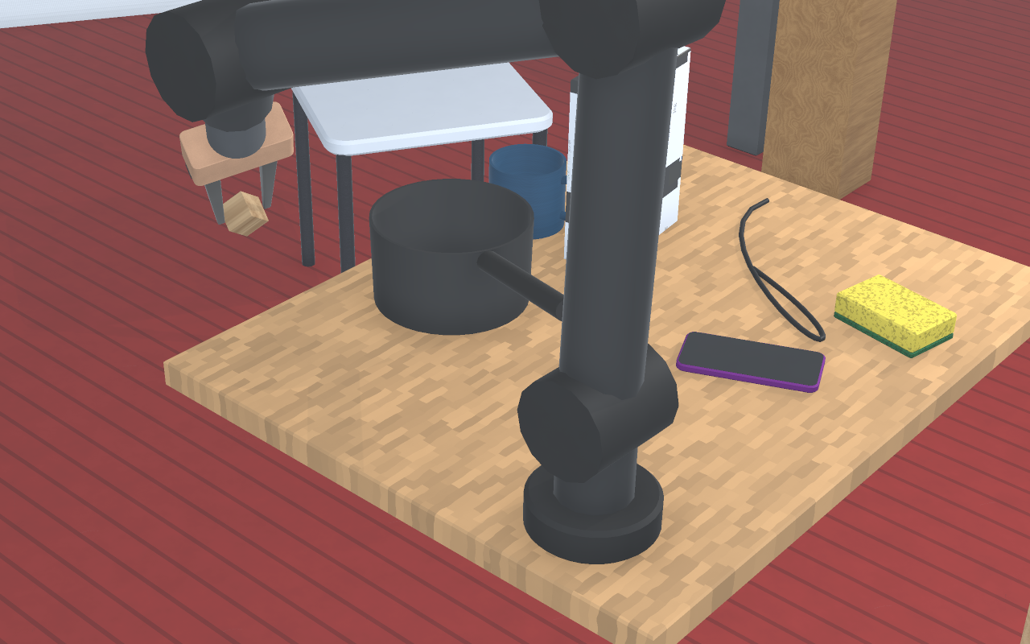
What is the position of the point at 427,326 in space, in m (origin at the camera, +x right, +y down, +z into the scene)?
(-0.089, 0.004, 1.643)

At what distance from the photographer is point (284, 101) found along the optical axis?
4.22 m

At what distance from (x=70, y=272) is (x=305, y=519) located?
1.02 m

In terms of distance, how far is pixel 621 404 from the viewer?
1281 millimetres

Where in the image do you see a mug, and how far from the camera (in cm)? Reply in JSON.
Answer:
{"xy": [537, 187], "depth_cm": 179.2}

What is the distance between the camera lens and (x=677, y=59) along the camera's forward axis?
5.717ft

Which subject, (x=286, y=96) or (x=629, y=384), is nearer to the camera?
(x=629, y=384)

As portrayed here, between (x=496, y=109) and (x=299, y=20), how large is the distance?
1.83m

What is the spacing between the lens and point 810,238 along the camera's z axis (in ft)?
6.04

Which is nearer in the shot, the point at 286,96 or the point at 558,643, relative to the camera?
the point at 558,643

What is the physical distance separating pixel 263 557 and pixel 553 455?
55.83 inches

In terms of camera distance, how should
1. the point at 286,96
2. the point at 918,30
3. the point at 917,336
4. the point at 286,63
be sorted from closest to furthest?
the point at 286,63 → the point at 917,336 → the point at 286,96 → the point at 918,30

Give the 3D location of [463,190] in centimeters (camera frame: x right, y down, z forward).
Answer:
(-5.6, -14.2, 174.2)

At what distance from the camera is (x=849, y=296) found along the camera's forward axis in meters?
1.67

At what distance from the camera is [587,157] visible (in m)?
1.18

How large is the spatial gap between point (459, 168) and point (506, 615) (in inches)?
63.12

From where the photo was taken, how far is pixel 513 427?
4.941 ft

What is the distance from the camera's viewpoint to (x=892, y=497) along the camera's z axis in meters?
2.80
